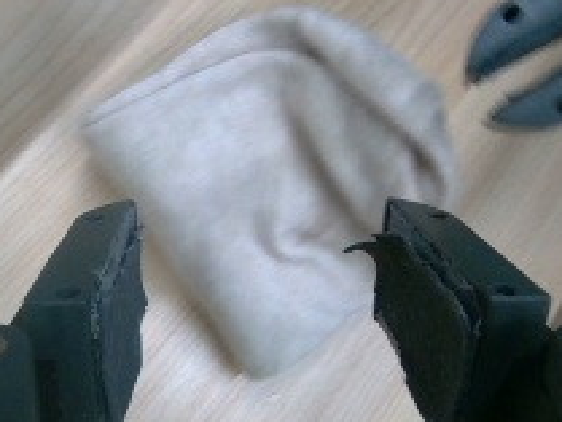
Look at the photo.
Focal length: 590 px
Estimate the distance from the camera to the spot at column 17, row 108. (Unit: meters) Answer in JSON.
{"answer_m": 0.158}

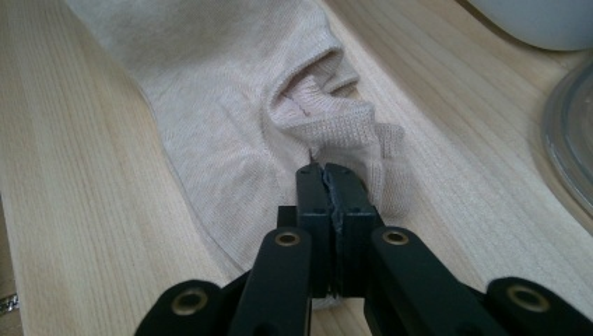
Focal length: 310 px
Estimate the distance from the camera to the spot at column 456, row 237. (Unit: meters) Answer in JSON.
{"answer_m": 0.104}

